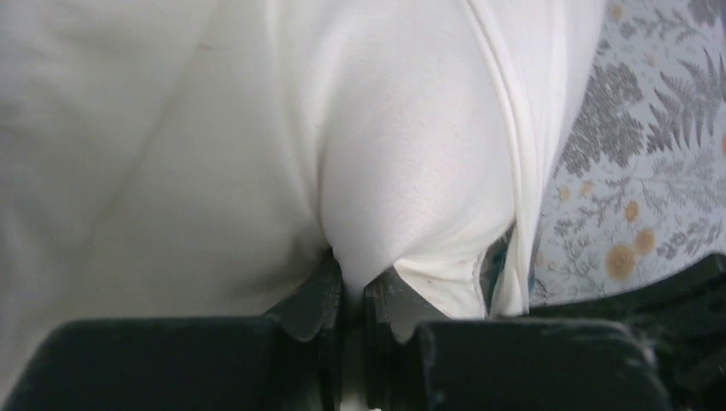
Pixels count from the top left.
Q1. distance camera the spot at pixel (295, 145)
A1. ~14.5 centimetres

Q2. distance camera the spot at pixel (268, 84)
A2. ~14.6 centimetres

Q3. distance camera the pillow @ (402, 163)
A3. ~13.9 centimetres

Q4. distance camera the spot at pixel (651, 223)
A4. ~39.6 centimetres

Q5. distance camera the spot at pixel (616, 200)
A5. ~38.0 centimetres

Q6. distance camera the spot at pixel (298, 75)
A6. ~14.3 centimetres

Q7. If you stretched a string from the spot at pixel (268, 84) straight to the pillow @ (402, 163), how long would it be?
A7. ~6.2 centimetres

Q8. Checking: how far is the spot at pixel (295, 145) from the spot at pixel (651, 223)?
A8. ~42.4 centimetres

